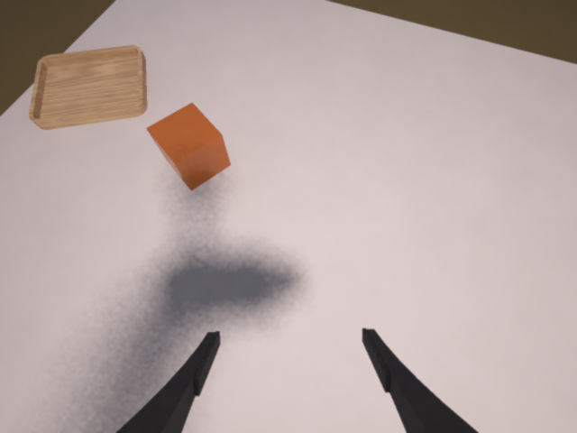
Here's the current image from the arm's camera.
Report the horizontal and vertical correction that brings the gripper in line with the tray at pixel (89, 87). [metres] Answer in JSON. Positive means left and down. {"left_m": 0.261, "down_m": -0.199}
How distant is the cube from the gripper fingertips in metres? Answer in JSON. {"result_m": 0.208}
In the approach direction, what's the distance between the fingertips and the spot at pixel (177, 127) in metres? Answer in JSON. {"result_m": 0.155}
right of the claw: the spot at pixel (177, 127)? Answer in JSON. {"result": false}
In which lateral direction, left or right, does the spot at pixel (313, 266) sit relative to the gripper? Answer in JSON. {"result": "right"}
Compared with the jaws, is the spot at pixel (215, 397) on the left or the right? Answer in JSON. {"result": "left"}
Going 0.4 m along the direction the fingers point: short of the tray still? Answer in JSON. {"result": false}
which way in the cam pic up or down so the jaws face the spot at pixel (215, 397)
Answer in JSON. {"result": "down"}
